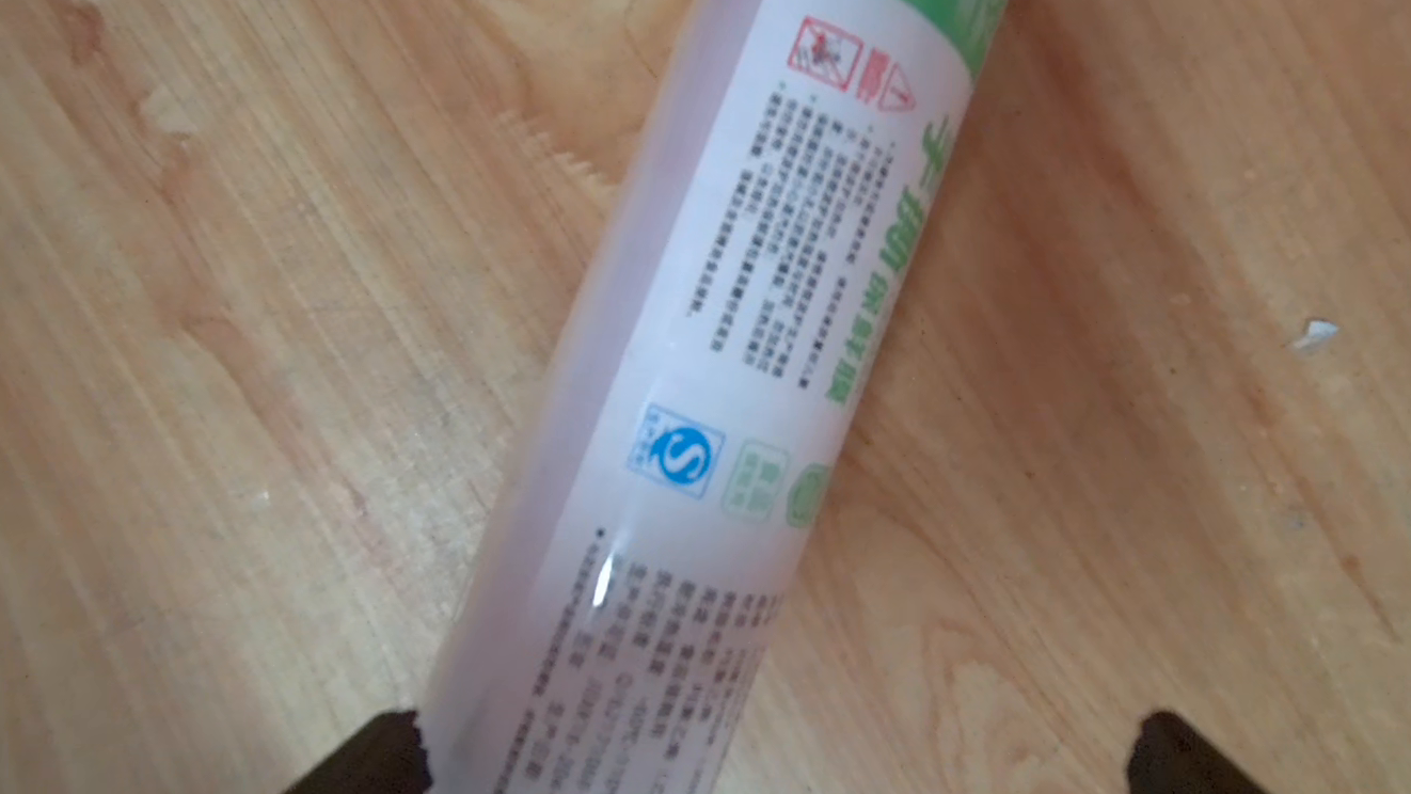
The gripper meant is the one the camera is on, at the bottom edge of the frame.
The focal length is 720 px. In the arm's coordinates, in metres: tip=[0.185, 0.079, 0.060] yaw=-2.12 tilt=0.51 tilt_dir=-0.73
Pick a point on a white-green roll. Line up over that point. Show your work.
White-green roll: pixel (730, 297)
Spot straight below the gripper: (739, 614)
Error right in the picture ≈ -0.004 m
Error up in the picture ≈ 0.056 m
Picture right, in the arm's axes = (cos(yaw), sin(yaw)) = (cos(-2.12), sin(-2.12)) = (-0.522, -0.853)
Picture up, in the arm's axes = (-sin(yaw), cos(yaw)) = (0.853, -0.522)
Move = error right * picture right + error up * picture up = -0.004 * (-0.522, -0.853) + 0.056 * (0.853, -0.522) = (0.050, -0.026) m
Goal = tip + move = (0.185, 0.079) + (0.050, -0.026) = (0.235, 0.053) m
Distance to move = sqrt(0.050^2 + (-0.026)^2) = 0.056 m
Already lined up (within 0.02 m)? 0.056 >= 0.02, so no
